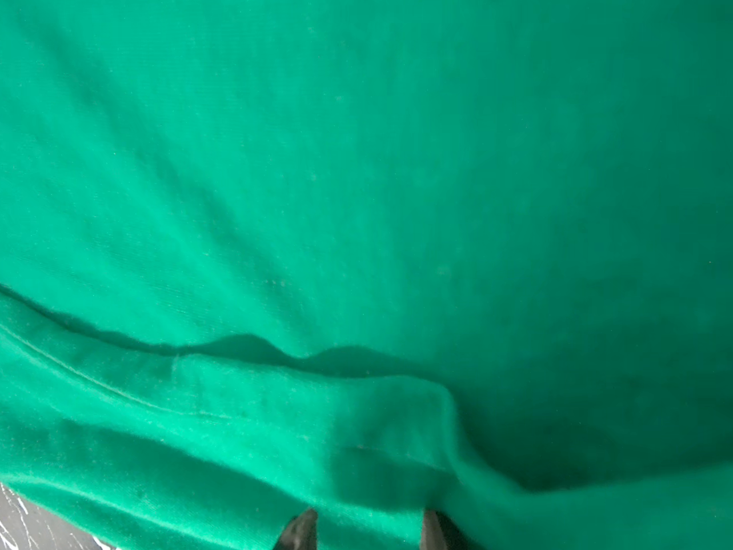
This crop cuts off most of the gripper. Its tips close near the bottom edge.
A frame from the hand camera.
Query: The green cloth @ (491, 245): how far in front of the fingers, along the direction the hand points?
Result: Roughly 1.1 cm ahead of the tips.
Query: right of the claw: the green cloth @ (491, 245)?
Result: yes
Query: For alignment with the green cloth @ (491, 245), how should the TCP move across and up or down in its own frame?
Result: Move 2.3 cm to the right and 6.6 cm up.
